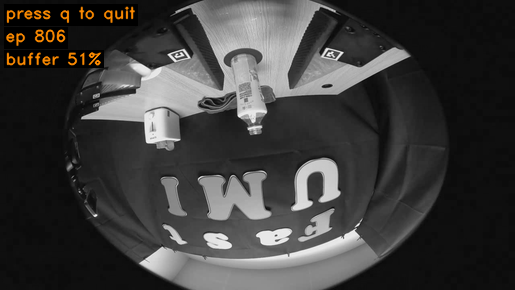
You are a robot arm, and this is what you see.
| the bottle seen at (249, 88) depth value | 21 centimetres |
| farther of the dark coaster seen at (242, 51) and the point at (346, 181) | the point at (346, 181) |
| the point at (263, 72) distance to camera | 34 centimetres |
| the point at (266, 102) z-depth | 58 centimetres |
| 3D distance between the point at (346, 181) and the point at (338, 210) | 27 centimetres |
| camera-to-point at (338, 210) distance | 64 centimetres |
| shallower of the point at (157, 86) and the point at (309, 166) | the point at (157, 86) |
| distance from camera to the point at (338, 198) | 62 centimetres |
